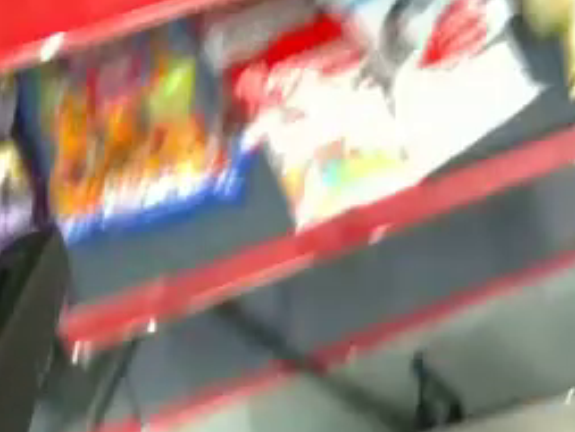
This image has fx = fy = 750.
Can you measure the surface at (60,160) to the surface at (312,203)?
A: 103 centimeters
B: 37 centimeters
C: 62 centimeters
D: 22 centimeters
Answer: D
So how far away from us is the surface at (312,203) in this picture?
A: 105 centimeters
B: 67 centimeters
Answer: B
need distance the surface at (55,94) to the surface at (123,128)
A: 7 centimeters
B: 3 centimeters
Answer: A
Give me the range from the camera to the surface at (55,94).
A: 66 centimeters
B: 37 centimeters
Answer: A
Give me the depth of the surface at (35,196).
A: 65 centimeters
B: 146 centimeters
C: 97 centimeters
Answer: A
